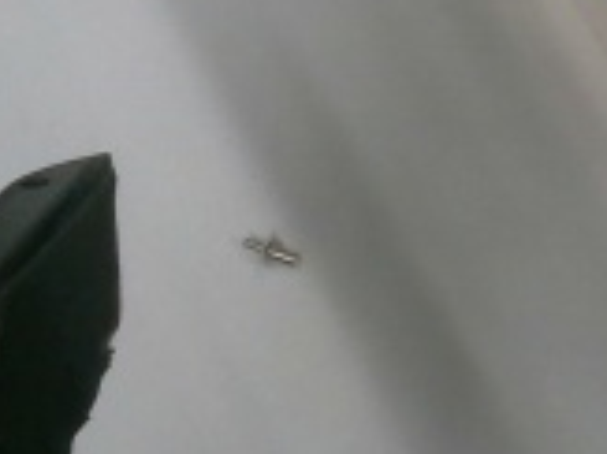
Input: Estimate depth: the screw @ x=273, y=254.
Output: 0.254 m
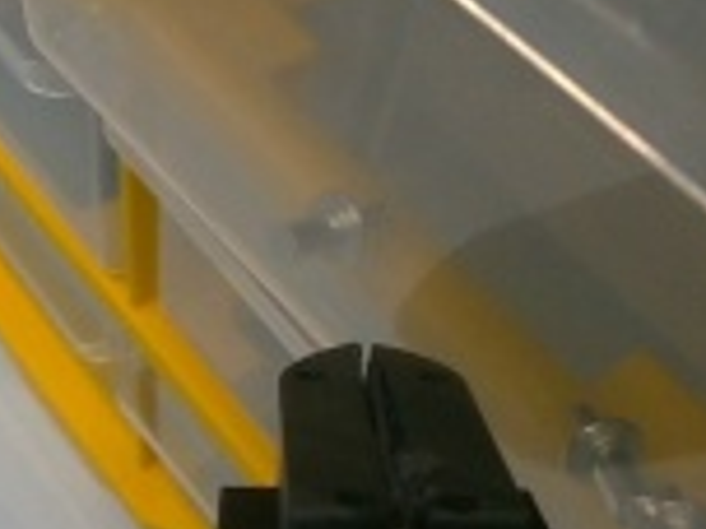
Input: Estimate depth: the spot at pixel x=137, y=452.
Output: 0.304 m
